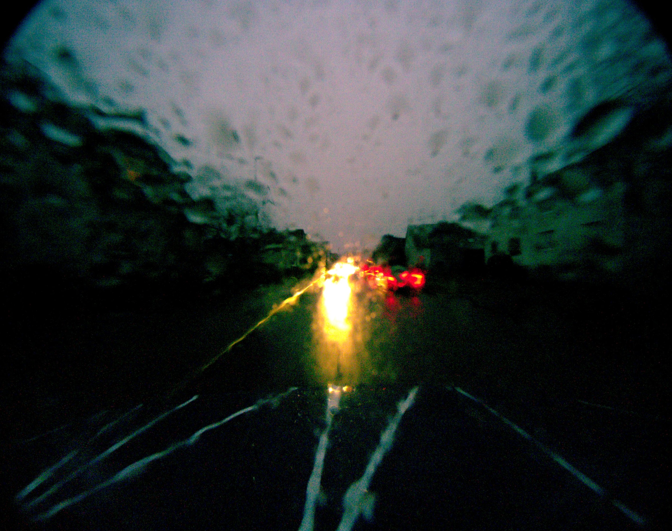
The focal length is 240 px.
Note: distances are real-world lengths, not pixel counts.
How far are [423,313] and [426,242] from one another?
33.5 meters

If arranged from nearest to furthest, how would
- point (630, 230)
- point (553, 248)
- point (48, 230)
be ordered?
point (48, 230), point (630, 230), point (553, 248)

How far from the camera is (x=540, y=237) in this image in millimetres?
18497

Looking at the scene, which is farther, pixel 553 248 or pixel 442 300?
pixel 553 248

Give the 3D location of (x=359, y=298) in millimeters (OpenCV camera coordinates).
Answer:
(1103, 1504, 11734)

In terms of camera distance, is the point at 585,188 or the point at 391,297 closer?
the point at 391,297

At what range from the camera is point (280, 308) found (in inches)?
355

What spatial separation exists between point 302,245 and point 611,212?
1901 inches

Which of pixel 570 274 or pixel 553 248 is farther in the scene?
pixel 553 248

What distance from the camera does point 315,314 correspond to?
8222 millimetres

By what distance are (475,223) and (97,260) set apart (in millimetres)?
50720

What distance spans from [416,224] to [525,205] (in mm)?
26387

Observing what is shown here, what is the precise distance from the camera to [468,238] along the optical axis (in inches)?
1660

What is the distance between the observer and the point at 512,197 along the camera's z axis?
23057 millimetres

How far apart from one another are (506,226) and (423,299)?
17.9 meters

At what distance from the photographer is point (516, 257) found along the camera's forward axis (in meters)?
21.6

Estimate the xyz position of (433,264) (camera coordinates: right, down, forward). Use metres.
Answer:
(14.85, -0.62, 36.40)

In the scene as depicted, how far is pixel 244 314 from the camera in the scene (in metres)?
7.96

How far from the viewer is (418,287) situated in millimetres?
11784

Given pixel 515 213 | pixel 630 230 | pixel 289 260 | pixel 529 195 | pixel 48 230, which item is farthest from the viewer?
pixel 289 260

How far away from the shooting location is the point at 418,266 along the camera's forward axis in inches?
1552

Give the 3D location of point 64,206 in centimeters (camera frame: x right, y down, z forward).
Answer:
(-887, -200, 768)

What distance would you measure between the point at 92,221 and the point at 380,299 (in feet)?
38.4
